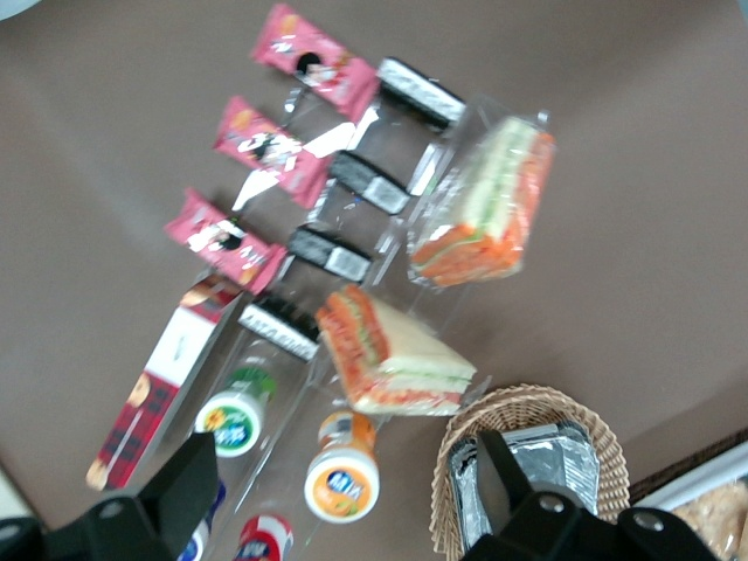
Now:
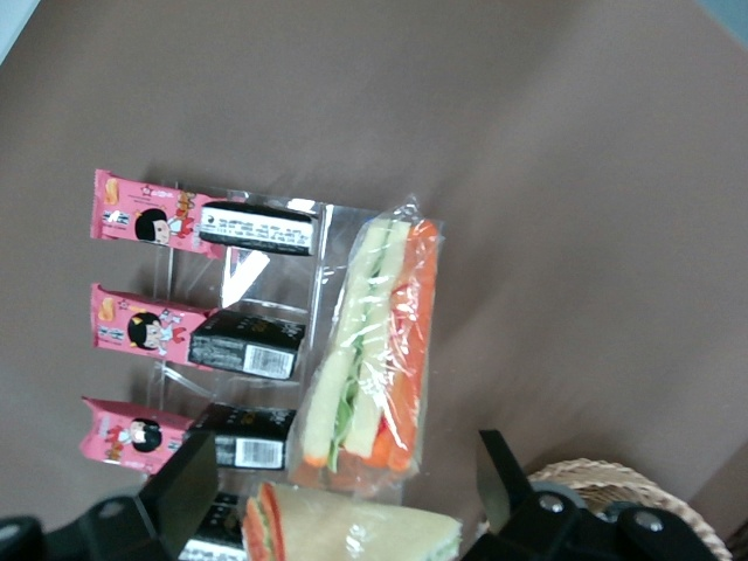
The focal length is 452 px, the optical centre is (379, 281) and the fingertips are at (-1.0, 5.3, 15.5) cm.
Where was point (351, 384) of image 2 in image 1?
[492, 200]
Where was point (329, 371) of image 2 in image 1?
[479, 187]
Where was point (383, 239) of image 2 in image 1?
[521, 129]
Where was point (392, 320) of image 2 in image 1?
[519, 179]
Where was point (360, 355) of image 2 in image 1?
[499, 189]
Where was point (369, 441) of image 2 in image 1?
[500, 235]
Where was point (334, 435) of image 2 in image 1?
[481, 222]
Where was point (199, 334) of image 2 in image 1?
[343, 153]
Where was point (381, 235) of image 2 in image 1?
[520, 126]
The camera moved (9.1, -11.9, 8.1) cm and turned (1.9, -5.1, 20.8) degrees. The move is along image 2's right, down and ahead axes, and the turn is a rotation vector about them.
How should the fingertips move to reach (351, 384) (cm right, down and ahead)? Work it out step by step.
Match in image 1: (492, 200)
Lens distortion: small
With the camera's turn undone = (492, 200) rotated by (-1.9, 5.1, -20.8) degrees = (500, 171)
Parallax in y = 171 - 384 = -213 px
Pixels from centre = 171 - 281 = -110 px
Depth = (focal length * move down - pixels from centre * move ahead) / parallax = (452 * (-11.9) - (-110) * 8.1) / (-213) = (-5378.8 - (-891)) / (-213) = -4487.8 / (-213) = 21.1 cm
Right of the camera = (x - centre x) * depth / focal length = (351 - 379) * 21.1 / 452 = -1.3 cm
Down from the camera = (y - centre y) * depth / focal length = (384 - 281) * 21.1 / 452 = 4.8 cm
From the fingertips = (right, down, depth) - fingertips = (-1.3, 4.8, 21.1) - (-1.0, 5.3, 15.5) = (-0.3, -0.5, 5.6) cm
Between the fingers? no
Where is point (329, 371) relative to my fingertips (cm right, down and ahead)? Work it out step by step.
Match in image 1: (479, 187)
Lens distortion: small
With the camera's turn undone = (479, 187) rotated by (-1.9, 5.1, -20.8) degrees = (482, 164)
Parallax in y = 164 - 371 = -207 px
Pixels from centre = 164 - 281 = -117 px
Depth = (focal length * move down - pixels from centre * move ahead) / parallax = (452 * (-11.9) - (-117) * 8.1) / (-207) = (-5378.8 - (-947.7)) / (-207) = -4431.1 / (-207) = 21.4 cm
Right of the camera = (x - centre x) * depth / focal length = (329 - 379) * 21.4 / 452 = -2.4 cm
Down from the camera = (y - centre y) * depth / focal length = (371 - 281) * 21.4 / 452 = 4.3 cm
From the fingertips = (right, down, depth) - fingertips = (-2.4, 4.3, 21.4) - (-1.0, 5.3, 15.5) = (-1.4, -1.0, 5.9) cm
Between the fingers? no
